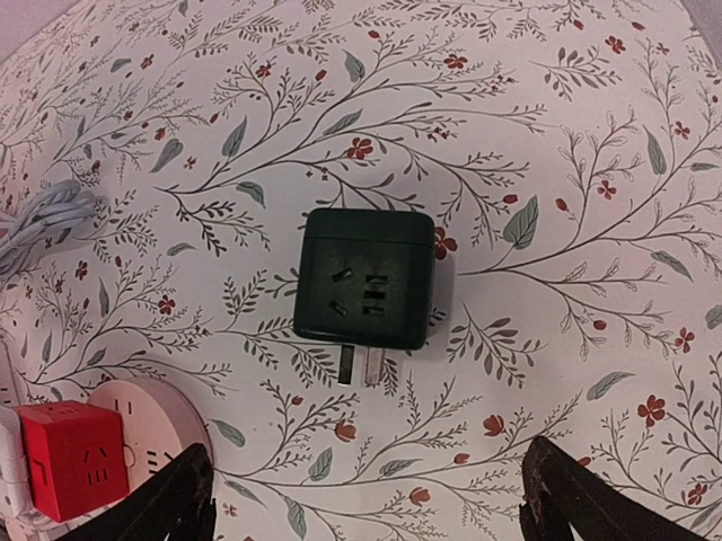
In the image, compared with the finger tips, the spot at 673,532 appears lower.
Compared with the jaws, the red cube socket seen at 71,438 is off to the left.
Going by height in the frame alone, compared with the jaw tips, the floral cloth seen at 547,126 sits higher.
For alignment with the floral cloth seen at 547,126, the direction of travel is right.
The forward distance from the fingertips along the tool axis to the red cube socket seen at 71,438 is 4.0 cm.
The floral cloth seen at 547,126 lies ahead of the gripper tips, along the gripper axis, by 16.2 cm.
